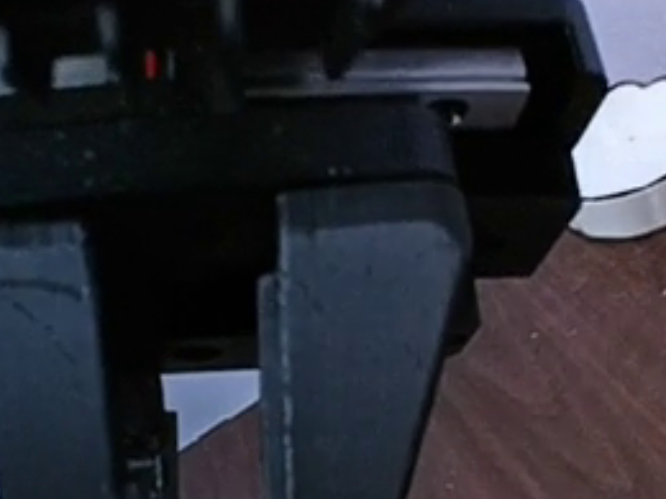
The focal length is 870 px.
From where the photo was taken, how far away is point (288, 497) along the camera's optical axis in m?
0.085

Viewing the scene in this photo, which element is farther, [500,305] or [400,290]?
[500,305]

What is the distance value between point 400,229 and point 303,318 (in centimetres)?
1.3

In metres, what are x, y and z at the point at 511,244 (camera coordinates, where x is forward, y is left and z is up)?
(0.125, -0.026, 0.001)

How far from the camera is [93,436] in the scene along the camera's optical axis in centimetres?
8.4

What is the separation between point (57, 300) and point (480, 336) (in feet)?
1.600

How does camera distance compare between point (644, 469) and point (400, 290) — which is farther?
point (644, 469)

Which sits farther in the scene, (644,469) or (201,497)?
(201,497)

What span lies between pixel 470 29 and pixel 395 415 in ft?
0.153

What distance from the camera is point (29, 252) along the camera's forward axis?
0.084 m

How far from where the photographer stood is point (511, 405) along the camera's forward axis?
0.492 m

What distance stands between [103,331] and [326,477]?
0.027 metres

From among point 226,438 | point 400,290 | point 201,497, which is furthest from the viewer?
point 226,438

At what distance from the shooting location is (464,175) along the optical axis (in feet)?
0.369

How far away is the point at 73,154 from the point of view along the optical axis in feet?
0.291

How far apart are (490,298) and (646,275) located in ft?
0.360

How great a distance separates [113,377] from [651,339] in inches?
17.40

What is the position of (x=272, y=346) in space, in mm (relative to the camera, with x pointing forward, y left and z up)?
(86, 6, -10)

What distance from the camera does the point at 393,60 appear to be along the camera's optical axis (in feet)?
0.333

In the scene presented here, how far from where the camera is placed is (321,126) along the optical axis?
9.3 cm

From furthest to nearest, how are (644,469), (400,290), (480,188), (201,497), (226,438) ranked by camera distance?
1. (226,438)
2. (201,497)
3. (644,469)
4. (480,188)
5. (400,290)

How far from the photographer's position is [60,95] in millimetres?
91

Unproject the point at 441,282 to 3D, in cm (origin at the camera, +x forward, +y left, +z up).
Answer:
(8.8, -1.1, -0.3)
